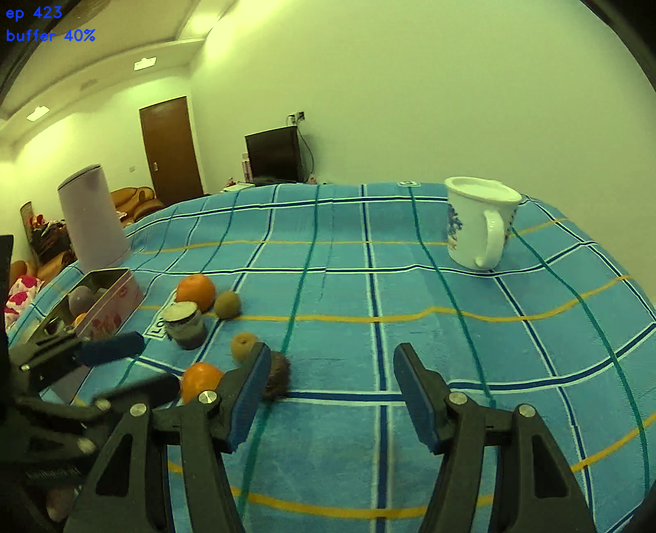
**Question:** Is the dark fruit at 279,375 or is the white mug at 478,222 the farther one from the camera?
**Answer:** white mug

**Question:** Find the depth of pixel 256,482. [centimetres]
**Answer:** 11.0

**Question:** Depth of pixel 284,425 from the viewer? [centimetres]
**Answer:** 14.3

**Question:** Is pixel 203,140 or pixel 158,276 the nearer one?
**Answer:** pixel 158,276

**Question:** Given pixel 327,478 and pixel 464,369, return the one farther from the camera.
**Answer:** pixel 464,369

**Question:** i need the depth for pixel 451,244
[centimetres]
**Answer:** 29.3

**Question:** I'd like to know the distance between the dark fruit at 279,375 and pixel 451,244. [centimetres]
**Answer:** 25.7

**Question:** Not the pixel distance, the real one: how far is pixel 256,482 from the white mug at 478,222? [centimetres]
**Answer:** 30.5

